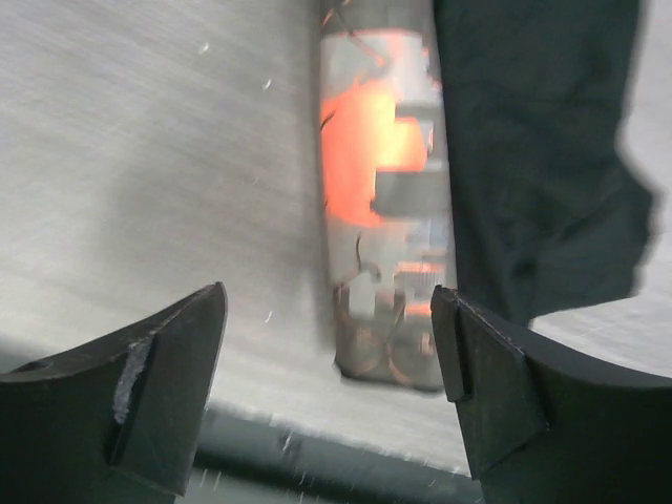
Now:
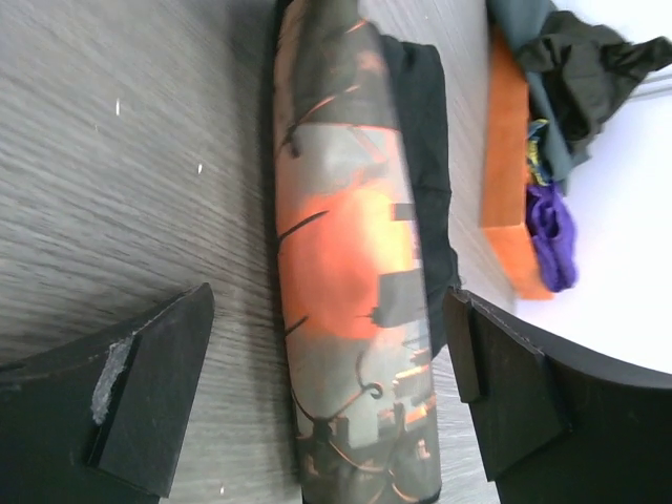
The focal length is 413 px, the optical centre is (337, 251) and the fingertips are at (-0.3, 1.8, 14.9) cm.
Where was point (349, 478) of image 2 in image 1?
[349, 340]
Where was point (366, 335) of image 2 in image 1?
[365, 222]
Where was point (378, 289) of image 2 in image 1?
[375, 183]
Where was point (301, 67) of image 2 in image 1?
out of view
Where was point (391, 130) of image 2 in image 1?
[396, 33]
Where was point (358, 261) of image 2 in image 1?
[357, 156]
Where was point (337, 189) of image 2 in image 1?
[340, 92]
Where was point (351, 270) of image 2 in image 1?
[351, 163]
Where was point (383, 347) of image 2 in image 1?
[382, 236]
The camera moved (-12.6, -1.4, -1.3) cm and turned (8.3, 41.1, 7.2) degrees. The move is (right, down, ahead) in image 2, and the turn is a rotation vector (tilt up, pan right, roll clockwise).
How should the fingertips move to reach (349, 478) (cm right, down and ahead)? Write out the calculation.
In image 1: (349, 340)
Lens distortion: small
With the camera's turn undone = (349, 340) rotated by (-8.3, -41.1, -7.2) degrees = (11, 464)
Shift in x = 11 - 349 = -338 px
Pixels from centre = 11 - 337 = -326 px
Depth = (focal length * move right - pixels from centre * move ahead) / shift = (413 * (-12.6) - (-326) * (-1.3)) / (-338) = (-5203.8 - 423.8) / (-338) = -5627.6 / (-338) = 16.6 cm
Right of the camera = (x - centre x) * depth / focal length = (349 - 337) * 16.6 / 413 = 0.5 cm
Down from the camera = (y - centre y) * depth / focal length = (478 - 251) * 16.6 / 413 = 9.1 cm
From the fingertips = (right, down, depth) - fingertips = (0.5, 9.1, 16.6) - (-0.3, 1.8, 14.9) = (0.8, 7.3, 1.7) cm
Would closing now pinch that exact spot? no
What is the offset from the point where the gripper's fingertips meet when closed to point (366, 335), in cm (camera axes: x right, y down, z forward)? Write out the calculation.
In image 1: (365, 222)
Lens distortion: small
With the camera's turn undone = (365, 222) rotated by (-8.3, -41.1, -7.2) degrees = (23, 304)
Shift in x = 23 - 366 = -343 px
Pixels from centre = 23 - 337 = -314 px
Depth = (focal length * move right - pixels from centre * move ahead) / shift = (413 * (-12.6) - (-314) * (-1.3)) / (-343) = (-5203.8 - 408.2) / (-343) = -5612 / (-343) = 16.4 cm
Right of the camera = (x - centre x) * depth / focal length = (366 - 337) * 16.4 / 413 = 1.2 cm
Down from the camera = (y - centre y) * depth / focal length = (335 - 251) * 16.4 / 413 = 3.3 cm
From the fingertips = (right, down, depth) - fingertips = (1.2, 3.3, 16.4) - (-0.3, 1.8, 14.9) = (1.5, 1.5, 1.5) cm
Would closing now pinch that exact spot? no
